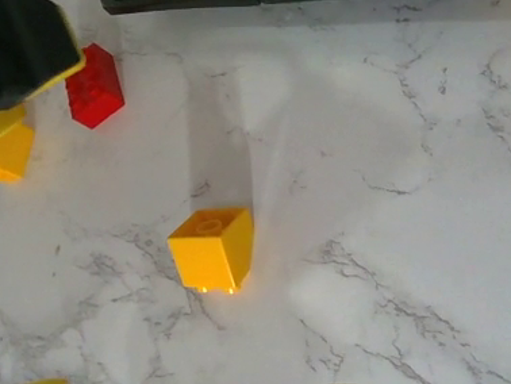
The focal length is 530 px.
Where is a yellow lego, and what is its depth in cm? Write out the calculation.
Location: (211, 246)
Endpoints: (171, 250), (252, 250)
Span in pixels = 252 - 171 = 81 px
True span ≈ 4.0 cm
Depth = focal length · true span / span in pixels = 530 · 4.0 / 81 = 26.2 cm
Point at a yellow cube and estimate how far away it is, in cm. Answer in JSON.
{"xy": [3, 160], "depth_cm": 38.7}
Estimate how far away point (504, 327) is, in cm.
19.8
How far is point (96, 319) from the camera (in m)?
0.318
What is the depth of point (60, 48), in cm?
27.6
